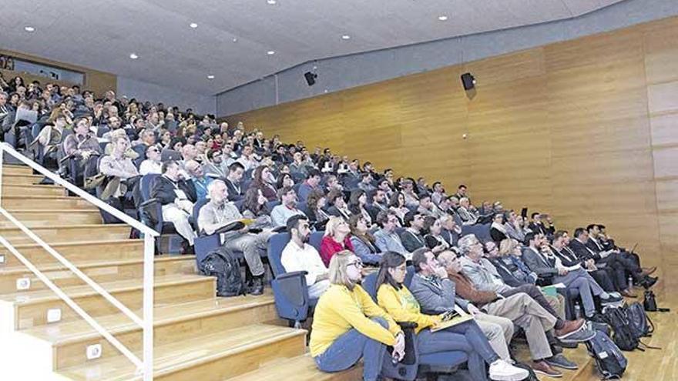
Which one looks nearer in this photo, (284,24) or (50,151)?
(50,151)

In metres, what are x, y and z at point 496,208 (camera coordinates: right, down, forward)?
(2.39, 0.28, 7.96)

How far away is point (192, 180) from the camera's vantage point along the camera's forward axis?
4.61 metres

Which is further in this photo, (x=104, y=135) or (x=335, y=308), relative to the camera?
(x=104, y=135)

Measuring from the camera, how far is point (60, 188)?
4527 millimetres

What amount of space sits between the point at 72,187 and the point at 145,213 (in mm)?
1353

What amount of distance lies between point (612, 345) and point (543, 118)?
5.22 m

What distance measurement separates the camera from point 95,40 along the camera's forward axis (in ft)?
28.3

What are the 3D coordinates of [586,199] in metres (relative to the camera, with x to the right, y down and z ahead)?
(3.66, 0.14, 7.76)

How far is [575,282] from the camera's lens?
5090 mm

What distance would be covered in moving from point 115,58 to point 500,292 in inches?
326

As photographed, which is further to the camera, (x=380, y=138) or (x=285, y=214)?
(x=380, y=138)

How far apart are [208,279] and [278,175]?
2.80m

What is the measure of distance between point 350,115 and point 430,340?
7838mm

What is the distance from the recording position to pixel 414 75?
31.2ft

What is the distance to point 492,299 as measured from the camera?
3.79 meters

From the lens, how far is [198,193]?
4586 mm

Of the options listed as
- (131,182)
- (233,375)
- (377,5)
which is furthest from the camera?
(377,5)

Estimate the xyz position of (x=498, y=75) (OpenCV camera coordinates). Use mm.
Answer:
(2625, -1894, 8664)

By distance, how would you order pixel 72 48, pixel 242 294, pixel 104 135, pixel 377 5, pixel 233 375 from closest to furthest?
pixel 233 375, pixel 242 294, pixel 104 135, pixel 377 5, pixel 72 48

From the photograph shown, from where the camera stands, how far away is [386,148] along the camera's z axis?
391 inches

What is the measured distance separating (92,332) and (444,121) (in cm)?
762

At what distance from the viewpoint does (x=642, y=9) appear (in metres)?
7.48
